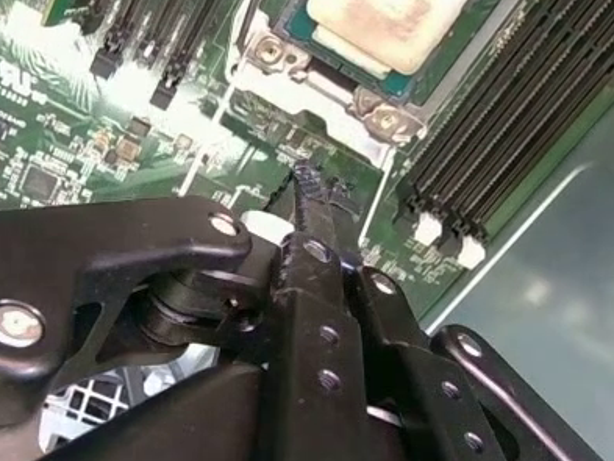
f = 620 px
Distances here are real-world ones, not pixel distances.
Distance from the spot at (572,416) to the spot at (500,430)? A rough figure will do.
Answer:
87 mm
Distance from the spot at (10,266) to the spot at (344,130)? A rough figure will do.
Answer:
150 mm
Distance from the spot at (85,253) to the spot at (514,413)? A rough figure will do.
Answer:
76 mm
